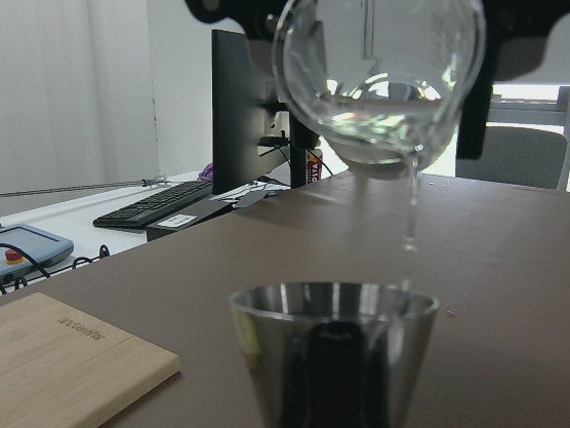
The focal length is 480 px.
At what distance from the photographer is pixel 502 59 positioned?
20.1cm

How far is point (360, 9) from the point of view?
7.87 inches

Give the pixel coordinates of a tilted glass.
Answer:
(378, 67)

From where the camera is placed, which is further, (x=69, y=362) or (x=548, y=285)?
(x=548, y=285)

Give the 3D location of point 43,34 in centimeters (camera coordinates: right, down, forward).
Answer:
(-126.1, -93.8, 248.0)

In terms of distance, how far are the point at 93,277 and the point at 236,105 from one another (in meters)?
0.474

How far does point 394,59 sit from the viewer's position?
8.12 inches

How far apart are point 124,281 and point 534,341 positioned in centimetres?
50.6

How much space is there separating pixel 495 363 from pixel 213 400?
274 millimetres

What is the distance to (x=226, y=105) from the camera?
3.093 feet

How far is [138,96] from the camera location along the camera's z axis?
92.87 inches

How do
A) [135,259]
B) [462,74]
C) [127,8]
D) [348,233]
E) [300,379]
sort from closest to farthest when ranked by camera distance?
[300,379] < [462,74] < [135,259] < [348,233] < [127,8]

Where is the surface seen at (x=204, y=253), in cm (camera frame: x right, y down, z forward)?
(-12.7, 6.1, 75.2)

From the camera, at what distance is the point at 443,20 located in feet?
0.634

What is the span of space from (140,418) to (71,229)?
872 millimetres

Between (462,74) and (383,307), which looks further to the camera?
(462,74)

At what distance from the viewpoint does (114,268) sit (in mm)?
694

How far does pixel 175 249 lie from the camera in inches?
29.98
